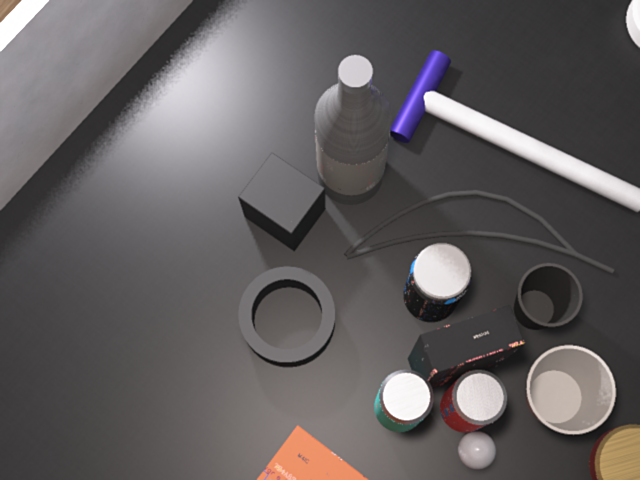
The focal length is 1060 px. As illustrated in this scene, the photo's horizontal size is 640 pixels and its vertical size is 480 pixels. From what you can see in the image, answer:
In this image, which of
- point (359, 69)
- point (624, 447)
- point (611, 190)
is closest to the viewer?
point (359, 69)

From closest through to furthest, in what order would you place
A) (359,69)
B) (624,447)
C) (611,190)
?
(359,69) < (624,447) < (611,190)

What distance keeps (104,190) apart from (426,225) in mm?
371

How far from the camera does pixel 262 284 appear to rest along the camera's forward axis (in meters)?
1.146

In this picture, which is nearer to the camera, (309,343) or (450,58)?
(309,343)

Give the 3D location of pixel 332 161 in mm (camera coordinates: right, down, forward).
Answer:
(13, -79, 1078)

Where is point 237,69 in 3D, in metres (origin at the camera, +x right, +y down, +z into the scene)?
(-0.097, -0.201, 1.256)

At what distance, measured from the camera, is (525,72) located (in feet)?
4.102

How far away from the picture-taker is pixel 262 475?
90.9 centimetres

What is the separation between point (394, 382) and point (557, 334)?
24.1 cm

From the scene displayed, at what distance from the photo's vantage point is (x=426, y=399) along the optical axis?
1.030 meters

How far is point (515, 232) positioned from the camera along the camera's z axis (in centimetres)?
120.5

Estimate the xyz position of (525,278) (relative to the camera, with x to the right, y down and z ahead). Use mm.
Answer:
(213, 40, 1106)

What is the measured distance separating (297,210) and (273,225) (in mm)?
36

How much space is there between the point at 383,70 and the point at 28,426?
57.0 centimetres

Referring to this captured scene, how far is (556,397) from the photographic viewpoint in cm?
115.7

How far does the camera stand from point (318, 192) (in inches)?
44.51

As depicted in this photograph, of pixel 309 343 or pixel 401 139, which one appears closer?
pixel 309 343

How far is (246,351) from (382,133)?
30.5 centimetres

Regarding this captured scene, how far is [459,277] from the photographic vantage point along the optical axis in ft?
3.448

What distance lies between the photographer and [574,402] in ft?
3.791

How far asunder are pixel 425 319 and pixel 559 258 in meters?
0.171

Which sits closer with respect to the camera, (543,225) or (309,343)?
(309,343)
